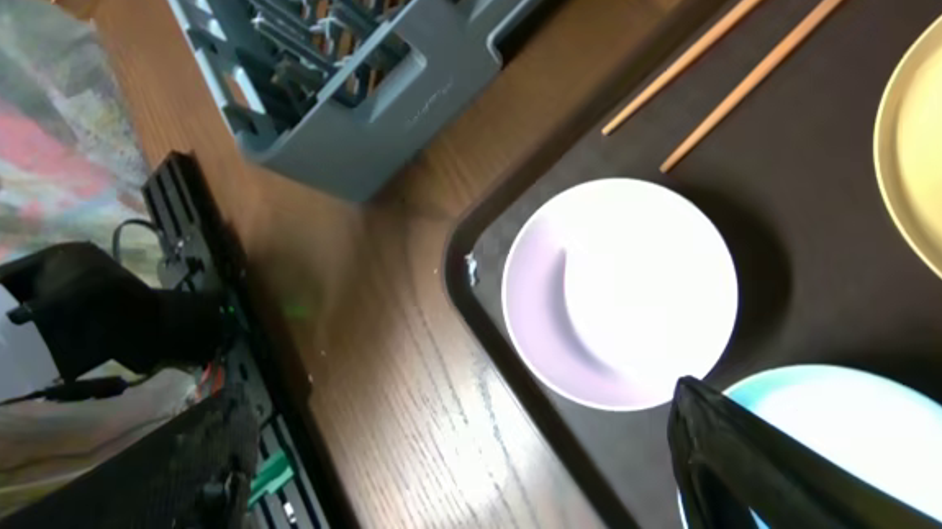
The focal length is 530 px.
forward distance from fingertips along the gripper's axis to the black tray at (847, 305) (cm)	15.2
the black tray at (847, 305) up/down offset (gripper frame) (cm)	down 7.1
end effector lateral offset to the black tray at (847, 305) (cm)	right 19.5
